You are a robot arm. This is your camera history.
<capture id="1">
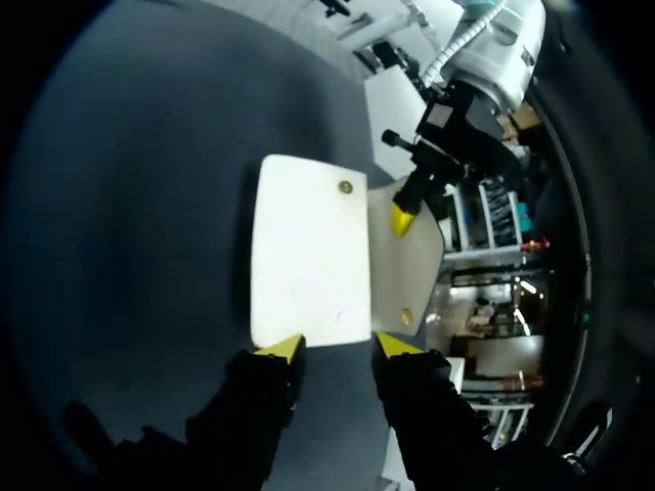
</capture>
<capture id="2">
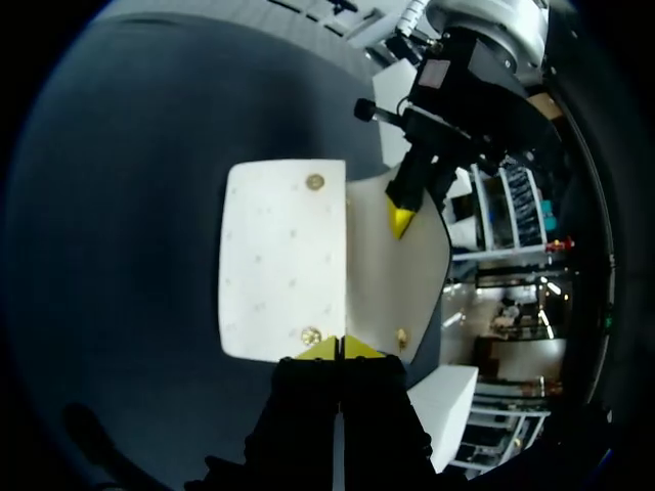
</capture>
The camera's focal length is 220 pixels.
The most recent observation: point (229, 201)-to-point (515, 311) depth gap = 2.50m
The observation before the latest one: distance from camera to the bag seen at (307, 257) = 0.20m
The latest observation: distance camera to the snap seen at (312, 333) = 0.19m
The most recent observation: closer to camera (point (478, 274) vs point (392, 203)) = Point (392, 203)
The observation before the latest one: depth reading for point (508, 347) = 2.63m
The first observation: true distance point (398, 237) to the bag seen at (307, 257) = 0.12m
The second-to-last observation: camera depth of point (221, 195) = 0.21m
